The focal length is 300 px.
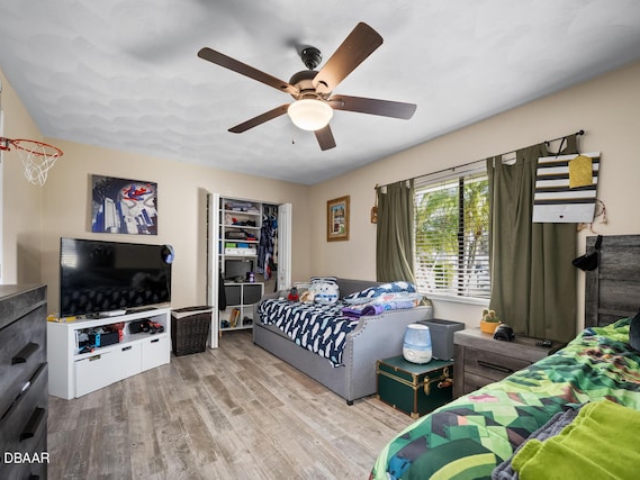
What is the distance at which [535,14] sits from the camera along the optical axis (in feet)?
5.18

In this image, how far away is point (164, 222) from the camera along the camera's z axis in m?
3.97

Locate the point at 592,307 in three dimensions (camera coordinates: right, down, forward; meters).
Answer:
(1.85, 0.46, 2.06)

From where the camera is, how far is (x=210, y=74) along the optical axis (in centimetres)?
212

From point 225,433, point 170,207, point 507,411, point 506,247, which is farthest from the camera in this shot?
point 170,207

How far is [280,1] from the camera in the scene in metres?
1.51

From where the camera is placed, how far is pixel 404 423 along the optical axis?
2.19 m

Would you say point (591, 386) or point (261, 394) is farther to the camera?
point (261, 394)

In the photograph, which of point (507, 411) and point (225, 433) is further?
point (225, 433)

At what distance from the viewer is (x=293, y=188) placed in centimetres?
515

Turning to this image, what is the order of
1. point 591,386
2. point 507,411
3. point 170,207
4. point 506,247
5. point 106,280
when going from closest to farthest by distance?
point 507,411 → point 591,386 → point 506,247 → point 106,280 → point 170,207

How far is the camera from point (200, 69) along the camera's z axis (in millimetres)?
2060

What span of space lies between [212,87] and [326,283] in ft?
8.63

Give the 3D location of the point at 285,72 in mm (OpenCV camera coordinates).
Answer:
(-244, -1168, 2098)

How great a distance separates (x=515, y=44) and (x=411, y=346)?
2.23 metres

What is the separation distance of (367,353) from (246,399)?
1.08 metres

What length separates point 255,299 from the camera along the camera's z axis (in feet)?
15.7

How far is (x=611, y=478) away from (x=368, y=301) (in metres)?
2.56

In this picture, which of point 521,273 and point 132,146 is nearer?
point 521,273

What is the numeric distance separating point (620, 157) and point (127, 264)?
430 cm

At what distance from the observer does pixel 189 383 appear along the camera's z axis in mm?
2809

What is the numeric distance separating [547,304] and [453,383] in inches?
36.2

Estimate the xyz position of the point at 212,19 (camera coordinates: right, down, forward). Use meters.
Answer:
(-0.59, -1.19, 1.63)
